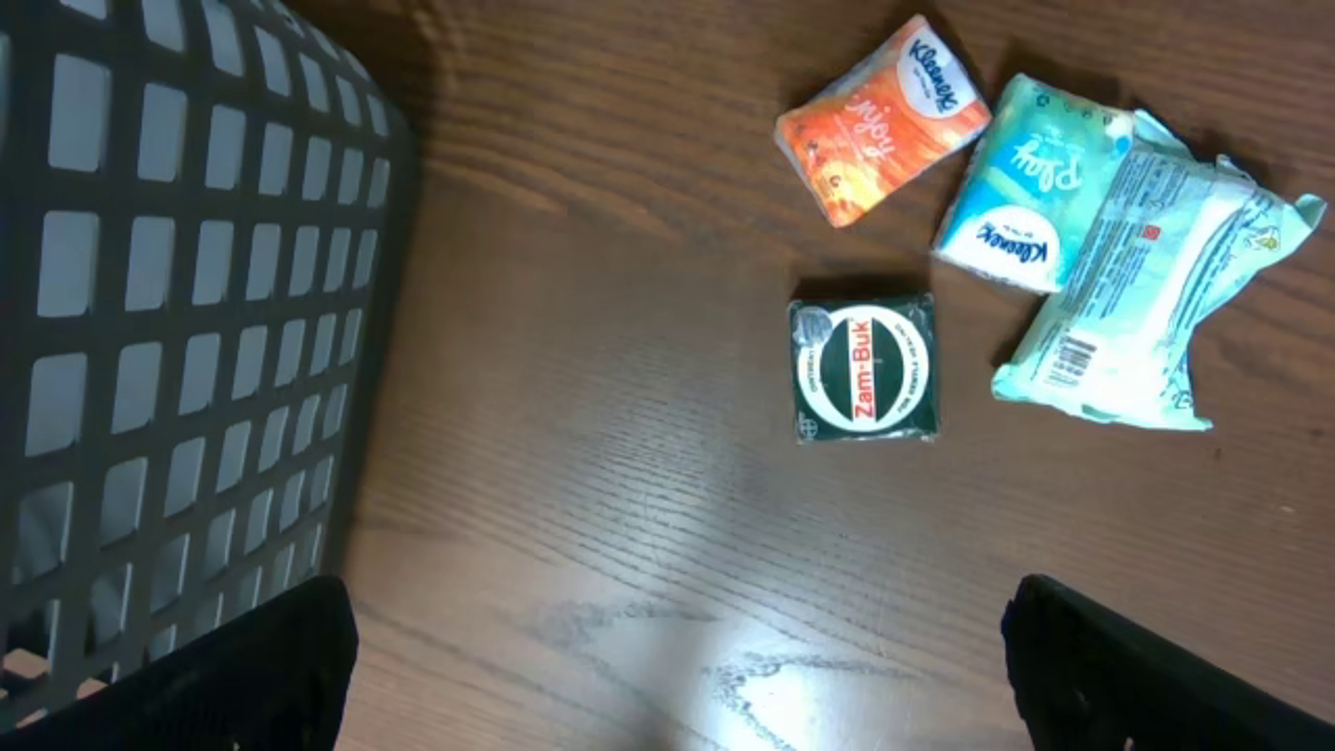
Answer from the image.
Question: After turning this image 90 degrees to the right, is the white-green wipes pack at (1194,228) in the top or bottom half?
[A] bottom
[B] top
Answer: A

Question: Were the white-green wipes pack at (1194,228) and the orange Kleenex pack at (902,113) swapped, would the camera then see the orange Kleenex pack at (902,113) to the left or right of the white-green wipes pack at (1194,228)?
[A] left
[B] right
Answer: B

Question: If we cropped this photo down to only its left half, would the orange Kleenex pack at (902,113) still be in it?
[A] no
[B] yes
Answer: A

